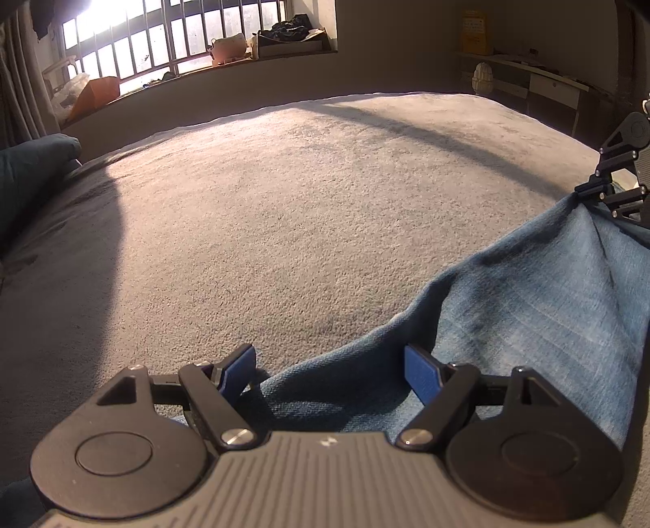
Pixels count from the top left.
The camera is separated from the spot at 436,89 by 1.267 m.
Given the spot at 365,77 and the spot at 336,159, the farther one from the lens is the spot at 365,77.
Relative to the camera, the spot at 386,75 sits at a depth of 1.207 m.
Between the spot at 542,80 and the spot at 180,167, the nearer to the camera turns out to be the spot at 180,167.
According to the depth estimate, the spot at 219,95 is 1.089 m from the camera.
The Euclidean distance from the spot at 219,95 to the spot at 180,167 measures 0.970 m.
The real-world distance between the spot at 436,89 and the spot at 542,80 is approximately 0.588 m.
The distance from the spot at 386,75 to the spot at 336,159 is 1.220 m.
